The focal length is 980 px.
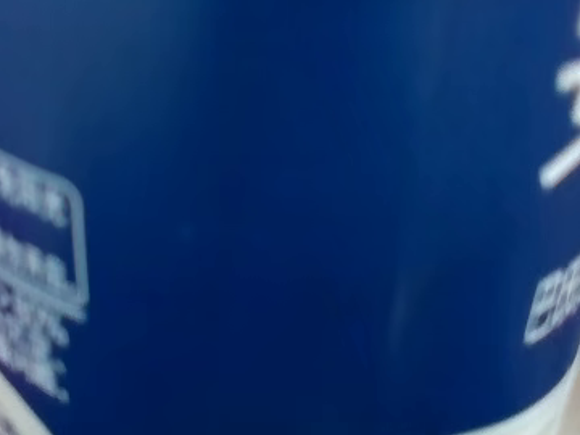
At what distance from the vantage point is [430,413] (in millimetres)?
65

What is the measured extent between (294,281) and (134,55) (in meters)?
0.016

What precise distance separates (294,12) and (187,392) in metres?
0.025

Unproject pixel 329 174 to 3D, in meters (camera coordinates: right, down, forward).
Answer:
(0.002, -0.002, 0.056)

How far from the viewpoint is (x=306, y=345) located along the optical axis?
0.198 feet

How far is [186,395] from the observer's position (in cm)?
6.1

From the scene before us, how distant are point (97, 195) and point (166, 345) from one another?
0.011m

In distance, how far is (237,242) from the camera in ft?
0.187

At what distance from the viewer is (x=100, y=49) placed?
0.174 ft

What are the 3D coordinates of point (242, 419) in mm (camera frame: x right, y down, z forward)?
(-3, 13, 62)

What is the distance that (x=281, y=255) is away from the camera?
0.057 m

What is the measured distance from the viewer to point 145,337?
0.197ft

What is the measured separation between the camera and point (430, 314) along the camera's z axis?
0.202 ft

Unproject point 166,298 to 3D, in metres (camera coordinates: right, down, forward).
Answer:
(-0.007, 0.005, 0.059)

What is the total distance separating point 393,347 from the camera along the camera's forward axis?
0.202ft
